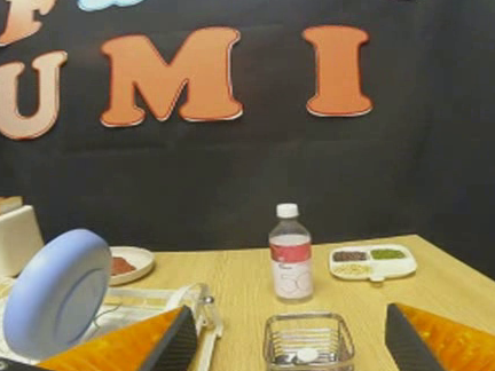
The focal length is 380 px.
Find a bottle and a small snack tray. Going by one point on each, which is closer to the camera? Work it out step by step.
Bottle: pixel (287, 238), depth ≈ 51.0 cm
Small snack tray: pixel (384, 261), depth ≈ 63.8 cm
Depths: 51.0 < 63.8
Closer to the camera: bottle
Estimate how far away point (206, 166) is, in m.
0.842
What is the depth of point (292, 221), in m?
0.518
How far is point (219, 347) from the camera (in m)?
0.407
